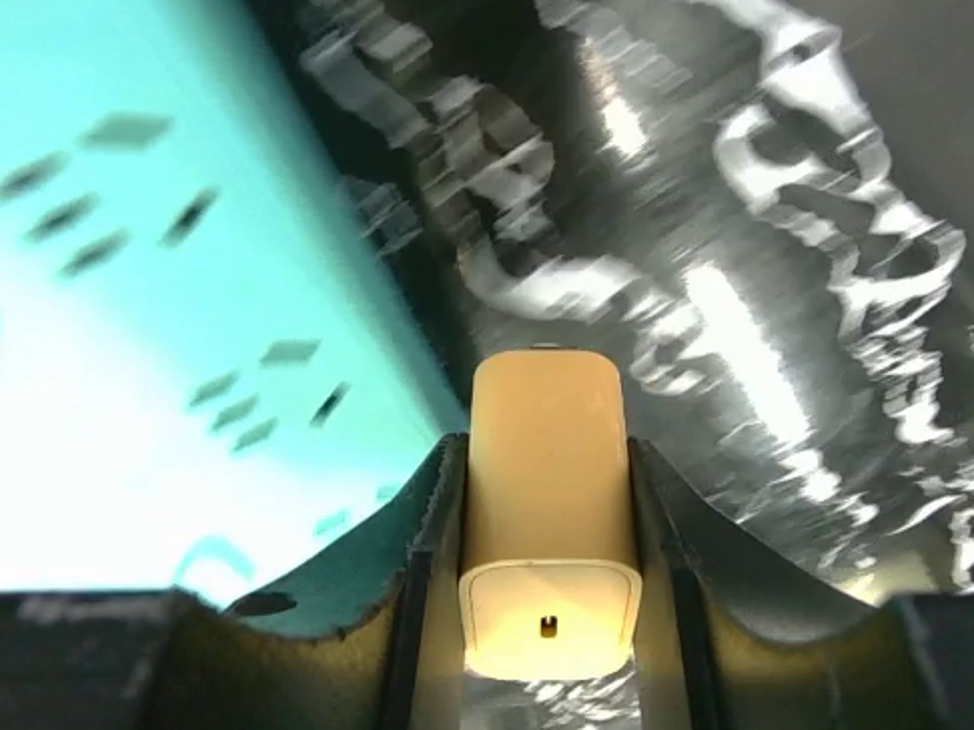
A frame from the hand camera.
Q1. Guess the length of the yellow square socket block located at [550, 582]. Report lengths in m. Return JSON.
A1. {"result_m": 0.055}

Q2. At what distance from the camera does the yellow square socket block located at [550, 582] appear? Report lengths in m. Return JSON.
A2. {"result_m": 0.116}

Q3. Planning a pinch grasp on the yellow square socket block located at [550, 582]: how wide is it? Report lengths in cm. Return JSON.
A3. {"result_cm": 2.6}

